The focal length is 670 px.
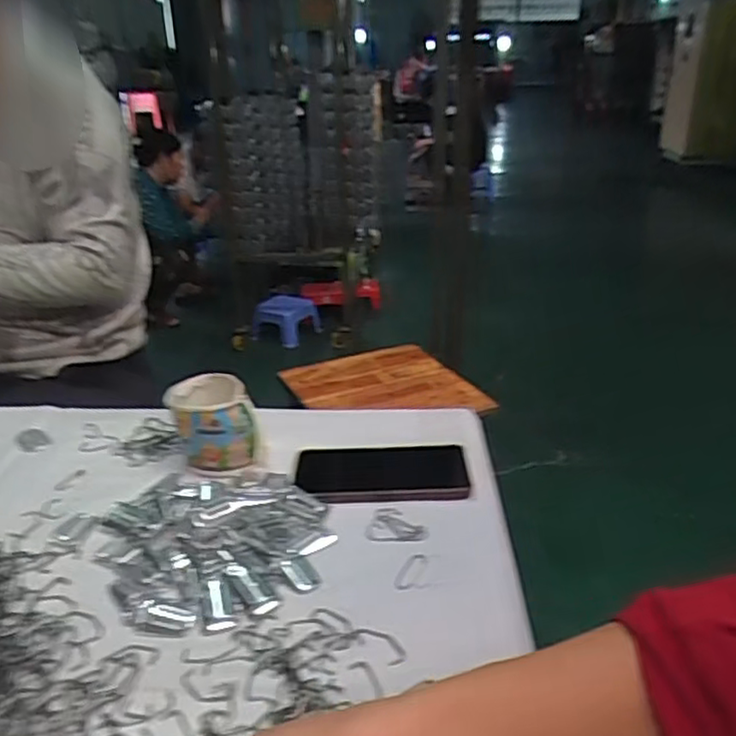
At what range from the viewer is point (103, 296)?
0.924 metres

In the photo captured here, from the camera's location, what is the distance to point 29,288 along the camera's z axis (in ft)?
2.826

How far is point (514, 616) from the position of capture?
0.488 meters

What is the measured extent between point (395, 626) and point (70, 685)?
22.0 centimetres

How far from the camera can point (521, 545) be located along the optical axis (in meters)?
2.011

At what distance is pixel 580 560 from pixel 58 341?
166.2cm

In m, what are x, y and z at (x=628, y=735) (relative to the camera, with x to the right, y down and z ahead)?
(0.116, 0.163, 0.299)

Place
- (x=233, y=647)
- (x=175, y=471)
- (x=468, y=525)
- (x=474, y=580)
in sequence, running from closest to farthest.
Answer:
(x=233, y=647), (x=474, y=580), (x=468, y=525), (x=175, y=471)

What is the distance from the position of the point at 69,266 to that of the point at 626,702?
805 millimetres

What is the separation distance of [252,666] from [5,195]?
2.362 feet

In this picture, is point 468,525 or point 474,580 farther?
point 468,525

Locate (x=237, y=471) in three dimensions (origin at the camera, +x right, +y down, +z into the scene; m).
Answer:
(-0.128, 0.102, 0.661)

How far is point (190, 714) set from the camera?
0.424 meters

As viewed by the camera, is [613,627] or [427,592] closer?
[613,627]

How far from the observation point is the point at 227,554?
54.3 centimetres

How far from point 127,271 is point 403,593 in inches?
25.44

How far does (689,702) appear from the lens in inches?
11.16

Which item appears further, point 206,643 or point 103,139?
point 103,139

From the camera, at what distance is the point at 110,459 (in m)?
0.698

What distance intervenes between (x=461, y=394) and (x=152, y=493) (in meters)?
0.658

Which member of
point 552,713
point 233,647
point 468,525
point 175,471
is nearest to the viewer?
point 552,713

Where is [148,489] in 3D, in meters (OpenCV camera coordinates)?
(-0.208, 0.116, 0.639)

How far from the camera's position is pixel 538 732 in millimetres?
302
